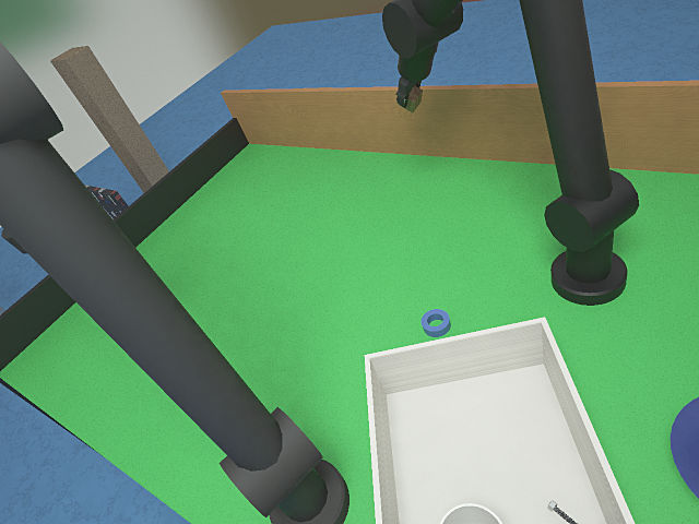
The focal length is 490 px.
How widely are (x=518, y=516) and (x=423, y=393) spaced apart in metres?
0.248

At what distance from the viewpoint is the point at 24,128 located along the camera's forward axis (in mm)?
384

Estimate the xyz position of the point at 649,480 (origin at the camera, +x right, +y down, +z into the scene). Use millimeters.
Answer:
(419, 306, 682)

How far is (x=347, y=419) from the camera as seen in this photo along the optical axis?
2.920 feet

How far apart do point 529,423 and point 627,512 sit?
0.228 meters

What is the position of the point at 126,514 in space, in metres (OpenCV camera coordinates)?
(-0.849, 0.961, 1.857)

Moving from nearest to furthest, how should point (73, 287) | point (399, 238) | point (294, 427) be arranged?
1. point (73, 287)
2. point (294, 427)
3. point (399, 238)

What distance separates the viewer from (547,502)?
69.7cm

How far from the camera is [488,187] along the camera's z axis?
4.088 feet

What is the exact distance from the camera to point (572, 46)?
66.6 centimetres

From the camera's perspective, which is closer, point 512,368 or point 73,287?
point 73,287

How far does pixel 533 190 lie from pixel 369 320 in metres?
0.522

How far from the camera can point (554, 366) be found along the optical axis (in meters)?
0.757

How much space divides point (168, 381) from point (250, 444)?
0.483 ft

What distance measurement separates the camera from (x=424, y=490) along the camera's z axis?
2.490 feet

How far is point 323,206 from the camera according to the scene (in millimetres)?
1402

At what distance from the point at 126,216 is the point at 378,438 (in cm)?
113.5

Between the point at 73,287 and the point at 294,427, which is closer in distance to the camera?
the point at 73,287

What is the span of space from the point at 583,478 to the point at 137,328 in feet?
2.105

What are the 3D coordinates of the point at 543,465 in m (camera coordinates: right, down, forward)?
(0.291, 0.306, 0.734)

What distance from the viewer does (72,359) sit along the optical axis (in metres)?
1.244

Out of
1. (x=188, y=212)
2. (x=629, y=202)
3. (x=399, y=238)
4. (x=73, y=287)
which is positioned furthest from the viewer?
(x=188, y=212)

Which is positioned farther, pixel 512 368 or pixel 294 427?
pixel 512 368
